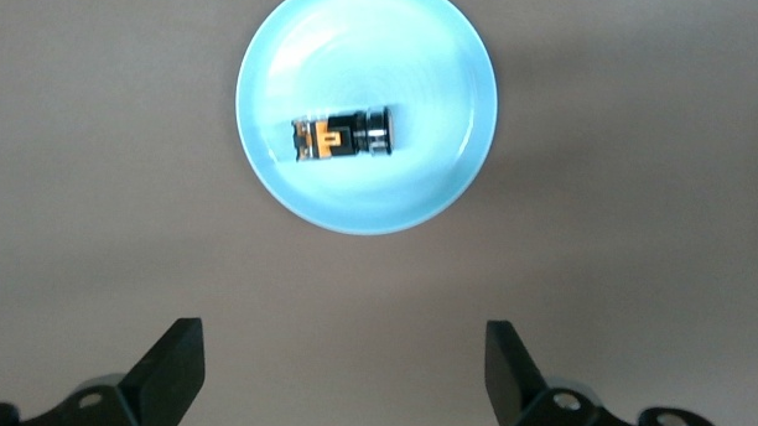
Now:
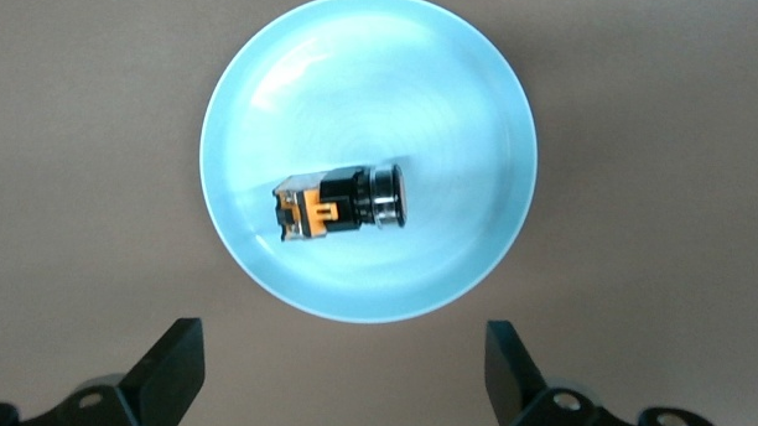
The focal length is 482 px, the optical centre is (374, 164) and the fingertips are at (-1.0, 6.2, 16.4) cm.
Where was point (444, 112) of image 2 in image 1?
[428, 72]
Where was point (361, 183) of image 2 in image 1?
[359, 119]
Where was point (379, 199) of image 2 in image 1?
[373, 132]
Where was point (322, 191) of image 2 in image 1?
[329, 123]
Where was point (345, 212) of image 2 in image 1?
[346, 140]
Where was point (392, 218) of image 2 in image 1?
[382, 147]
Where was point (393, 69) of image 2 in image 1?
[389, 35]
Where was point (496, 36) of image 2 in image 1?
[469, 13]
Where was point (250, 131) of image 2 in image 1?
[275, 78]
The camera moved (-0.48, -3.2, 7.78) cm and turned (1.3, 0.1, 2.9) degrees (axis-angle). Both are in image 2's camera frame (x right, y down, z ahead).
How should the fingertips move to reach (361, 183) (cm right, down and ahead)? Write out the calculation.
In image 1: (359, 119)
Lens distortion: small
With the camera's turn undone = (359, 119) rotated by (-1.3, -0.1, -2.9) degrees = (356, 131)
Shift in y = 131 - 183 = -52 px
Pixels from centre = 131 - 164 = -33 px
Depth = (focal length × move down - pixels from centre × move ahead) / shift = (482 × (-3.2) - (-33) × 7.78) / (-52) = (-1542.4 - (-256.74)) / (-52) = -1285.66 / (-52) = 24.7 cm
Right of the camera = (x - centre x) × depth / focal length = (361 - 374) × 24.7 / 482 = -0.7 cm
Down from the camera = (y - centre y) × depth / focal length = (183 - 164) × 24.7 / 482 = 1.0 cm
Offset = (right, down, depth) - fingertips = (-0.7, 1.0, 24.7) - (-1.0, 6.2, 16.4) = (0.3, -5.2, 8.3) cm
If I closed now, would that point be between the fingertips? no
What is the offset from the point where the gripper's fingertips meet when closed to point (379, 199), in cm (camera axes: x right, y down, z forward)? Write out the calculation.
In image 1: (373, 132)
Lens distortion: small
With the camera's turn undone = (373, 132) rotated by (-1.3, -0.1, -2.9) degrees = (371, 143)
Shift in y = 143 - 199 = -56 px
Pixels from centre = 143 - 164 = -21 px
Depth = (focal length × move down - pixels from centre × move ahead) / shift = (482 × (-3.2) - (-21) × 7.78) / (-56) = (-1542.4 - (-163.38)) / (-56) = -1379.02 / (-56) = 24.6 cm
Right of the camera = (x - centre x) × depth / focal length = (379 - 374) × 24.6 / 482 = 0.3 cm
Down from the camera = (y - centre y) × depth / focal length = (199 - 164) × 24.6 / 482 = 1.8 cm
Offset = (right, down, depth) - fingertips = (0.3, 1.8, 24.6) - (-1.0, 6.2, 16.4) = (1.3, -4.4, 8.2) cm
If I closed now, would that point be between the fingertips? no
